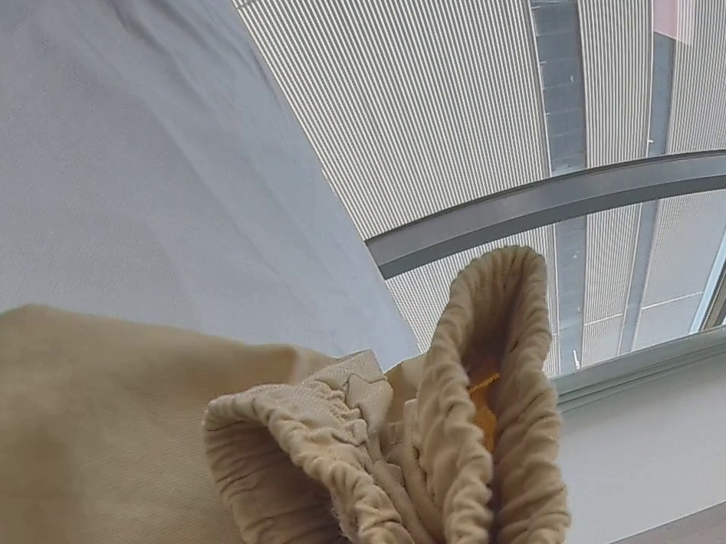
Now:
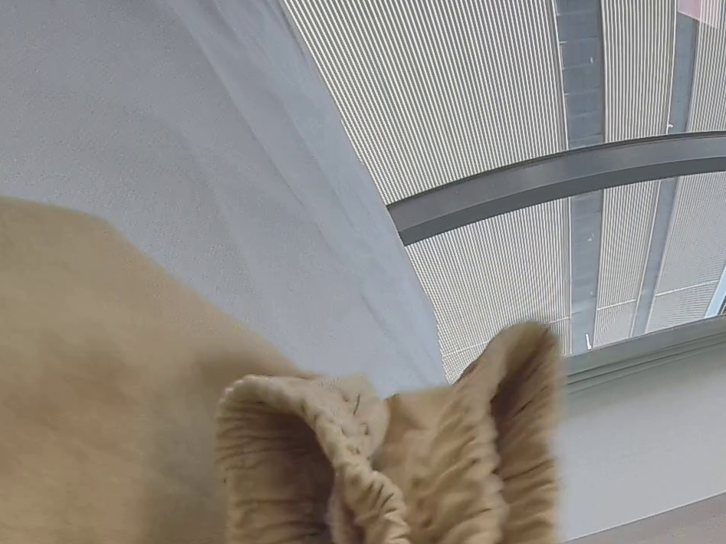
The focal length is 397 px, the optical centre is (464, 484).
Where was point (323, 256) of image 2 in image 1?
[296, 314]
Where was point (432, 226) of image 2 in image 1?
[412, 260]
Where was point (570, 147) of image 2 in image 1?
[551, 172]
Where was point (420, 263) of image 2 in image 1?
[401, 296]
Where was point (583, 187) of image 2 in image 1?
[563, 214]
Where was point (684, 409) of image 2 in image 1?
[669, 426]
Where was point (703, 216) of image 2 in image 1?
[684, 231]
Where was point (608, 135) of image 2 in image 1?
[589, 155]
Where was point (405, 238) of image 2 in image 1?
[385, 272]
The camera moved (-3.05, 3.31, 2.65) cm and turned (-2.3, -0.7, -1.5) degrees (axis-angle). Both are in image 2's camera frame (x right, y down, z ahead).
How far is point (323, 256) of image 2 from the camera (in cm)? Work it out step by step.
Match in image 1: (296, 314)
Lens distortion: too large to triangulate
Estimated depth: about 39.4 cm
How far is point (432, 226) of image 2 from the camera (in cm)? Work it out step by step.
Match in image 1: (412, 260)
Lens distortion: too large to triangulate
Estimated depth: about 109.8 cm
